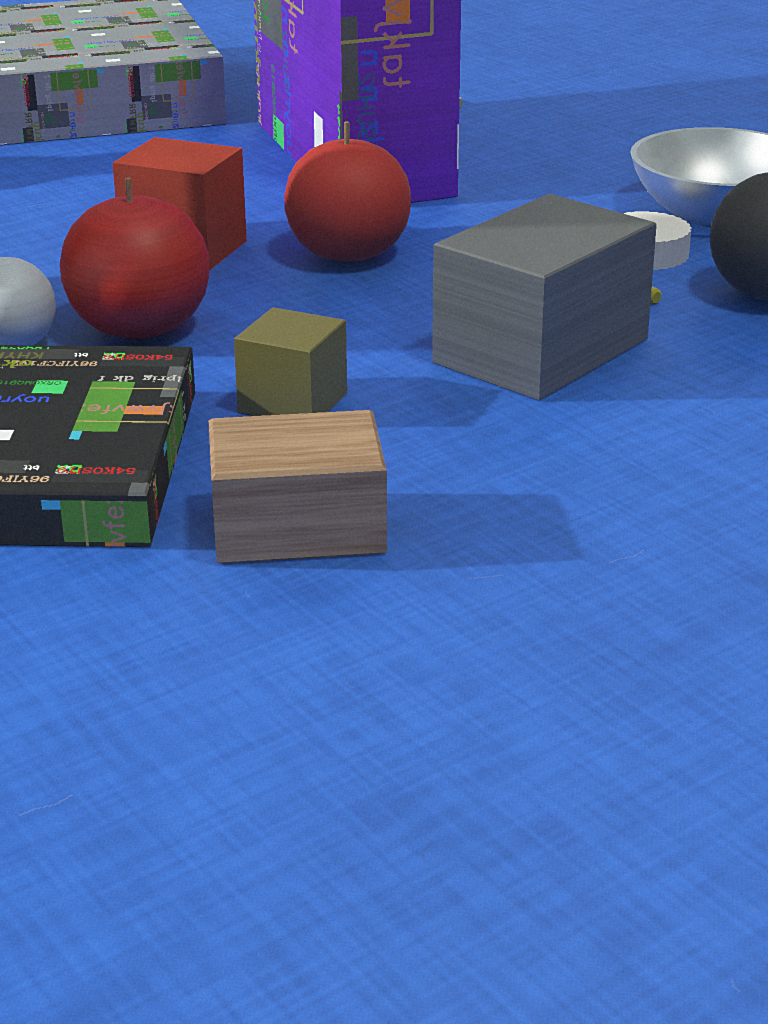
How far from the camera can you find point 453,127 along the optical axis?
0.88 meters

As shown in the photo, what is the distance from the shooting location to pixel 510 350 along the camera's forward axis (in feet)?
2.26

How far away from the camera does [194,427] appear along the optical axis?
2.200 ft

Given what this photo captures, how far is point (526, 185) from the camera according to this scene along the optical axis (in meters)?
0.91

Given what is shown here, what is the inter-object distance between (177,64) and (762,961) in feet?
2.29

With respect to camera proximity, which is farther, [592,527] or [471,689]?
[592,527]

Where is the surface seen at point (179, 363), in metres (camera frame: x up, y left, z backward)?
(0.058, 0.080, -0.671)

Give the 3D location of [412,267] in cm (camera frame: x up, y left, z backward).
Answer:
(11.5, -1.3, -81.2)

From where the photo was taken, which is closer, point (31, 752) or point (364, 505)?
point (31, 752)

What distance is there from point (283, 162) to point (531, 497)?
389mm

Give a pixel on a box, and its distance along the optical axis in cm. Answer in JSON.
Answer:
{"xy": [542, 294], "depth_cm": 66.6}

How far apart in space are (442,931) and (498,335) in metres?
0.31

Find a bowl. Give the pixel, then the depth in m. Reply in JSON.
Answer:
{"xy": [698, 163], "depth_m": 0.897}

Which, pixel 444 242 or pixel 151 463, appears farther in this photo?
pixel 444 242

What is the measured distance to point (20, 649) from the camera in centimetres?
54.0

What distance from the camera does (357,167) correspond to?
0.79 meters

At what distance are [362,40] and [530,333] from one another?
0.23 meters

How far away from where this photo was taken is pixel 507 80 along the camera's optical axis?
1080 millimetres

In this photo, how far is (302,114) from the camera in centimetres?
91.6
